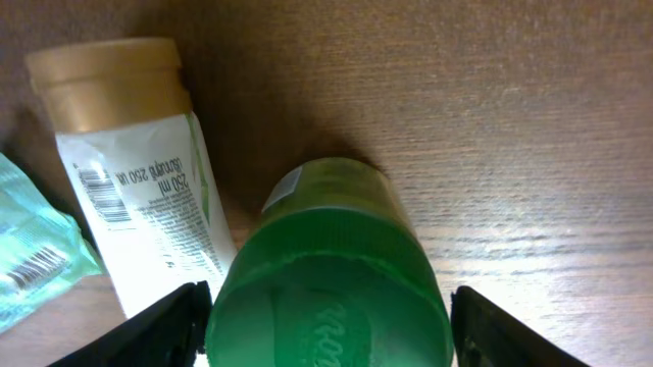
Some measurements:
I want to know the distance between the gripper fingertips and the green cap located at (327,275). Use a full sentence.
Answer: The straight-line distance between the gripper tips and the green cap located at (327,275) is 0.020 m.
